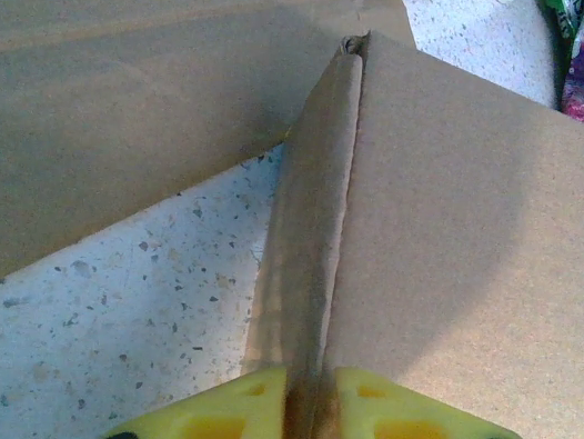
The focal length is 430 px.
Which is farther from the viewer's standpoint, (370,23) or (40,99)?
(370,23)

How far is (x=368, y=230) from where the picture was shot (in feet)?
0.34

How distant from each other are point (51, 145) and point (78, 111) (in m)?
0.01

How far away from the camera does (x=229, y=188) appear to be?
141mm

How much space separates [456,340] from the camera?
0.11 m

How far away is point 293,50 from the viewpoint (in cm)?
16.4

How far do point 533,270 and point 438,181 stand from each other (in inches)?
1.60

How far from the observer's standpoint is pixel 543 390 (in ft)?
0.38

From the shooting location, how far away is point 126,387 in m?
0.11

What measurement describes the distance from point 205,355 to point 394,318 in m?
0.06

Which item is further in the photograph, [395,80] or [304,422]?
[395,80]

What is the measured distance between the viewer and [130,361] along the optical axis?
11.2 centimetres

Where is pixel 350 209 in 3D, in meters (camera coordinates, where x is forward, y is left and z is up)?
(0.103, -0.014, 0.002)

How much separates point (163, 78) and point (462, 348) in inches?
4.39

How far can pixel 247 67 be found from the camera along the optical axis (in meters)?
0.15

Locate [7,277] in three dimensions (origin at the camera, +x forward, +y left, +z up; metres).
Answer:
(0.099, 0.065, -0.013)

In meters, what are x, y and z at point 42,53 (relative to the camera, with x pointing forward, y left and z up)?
(0.108, 0.061, 0.040)

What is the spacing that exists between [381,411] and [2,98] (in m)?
0.11

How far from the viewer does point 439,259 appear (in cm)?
11.1

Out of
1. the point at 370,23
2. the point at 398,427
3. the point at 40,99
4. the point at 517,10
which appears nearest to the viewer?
the point at 398,427

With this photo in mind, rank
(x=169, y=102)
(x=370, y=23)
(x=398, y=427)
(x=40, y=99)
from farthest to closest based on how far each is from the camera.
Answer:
(x=370, y=23) → (x=169, y=102) → (x=40, y=99) → (x=398, y=427)

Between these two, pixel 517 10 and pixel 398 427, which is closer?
pixel 398 427

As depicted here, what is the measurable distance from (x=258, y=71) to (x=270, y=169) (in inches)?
1.34
